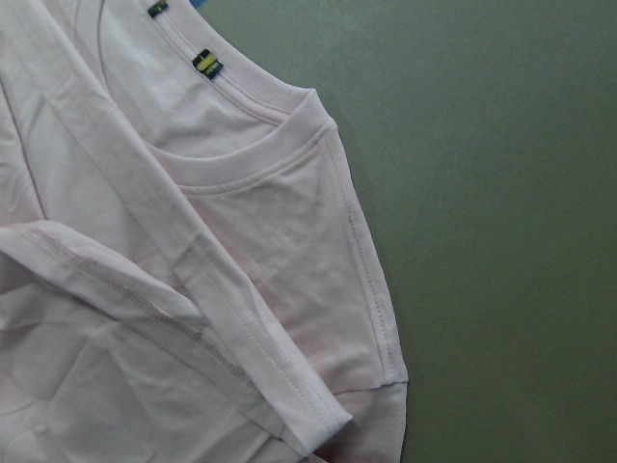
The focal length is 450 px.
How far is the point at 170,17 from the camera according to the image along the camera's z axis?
0.259 m

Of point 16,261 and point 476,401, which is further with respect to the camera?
point 16,261

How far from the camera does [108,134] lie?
259 mm

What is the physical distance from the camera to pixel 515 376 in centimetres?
20.6

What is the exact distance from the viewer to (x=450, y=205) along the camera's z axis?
220 mm

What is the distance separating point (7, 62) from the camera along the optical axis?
281 millimetres

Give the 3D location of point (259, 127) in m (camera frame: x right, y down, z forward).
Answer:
(-0.027, -0.056, 0.243)

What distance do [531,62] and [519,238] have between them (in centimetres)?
8.7

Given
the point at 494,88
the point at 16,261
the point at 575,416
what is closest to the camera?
the point at 575,416

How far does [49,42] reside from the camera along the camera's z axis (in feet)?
0.900

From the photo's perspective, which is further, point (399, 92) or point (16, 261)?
point (16, 261)

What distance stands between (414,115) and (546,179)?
0.070 meters

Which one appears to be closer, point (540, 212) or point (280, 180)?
point (540, 212)

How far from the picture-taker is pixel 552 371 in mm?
203

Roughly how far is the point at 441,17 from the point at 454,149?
7.0 centimetres

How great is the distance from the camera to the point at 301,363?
0.733 ft

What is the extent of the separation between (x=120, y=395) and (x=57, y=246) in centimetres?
9.2

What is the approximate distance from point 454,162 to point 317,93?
8.1cm

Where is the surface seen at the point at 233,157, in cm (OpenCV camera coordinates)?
(-4.1, -3.9, 24.3)

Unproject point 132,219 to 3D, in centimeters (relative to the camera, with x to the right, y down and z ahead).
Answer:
(-10.0, -0.6, 25.1)

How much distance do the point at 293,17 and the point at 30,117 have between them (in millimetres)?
171

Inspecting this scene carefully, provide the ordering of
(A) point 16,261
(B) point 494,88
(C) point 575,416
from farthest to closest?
1. (A) point 16,261
2. (B) point 494,88
3. (C) point 575,416

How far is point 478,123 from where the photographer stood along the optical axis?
0.724ft
